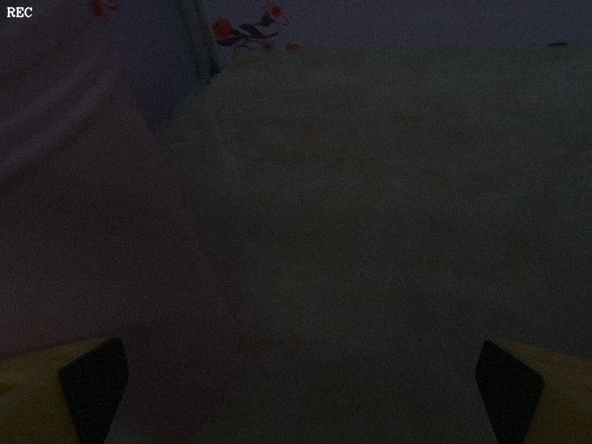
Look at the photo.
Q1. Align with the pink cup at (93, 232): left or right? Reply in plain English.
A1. Easy: left.

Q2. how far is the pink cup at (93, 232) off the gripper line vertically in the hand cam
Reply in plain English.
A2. 2.8 centimetres up in the wrist view.

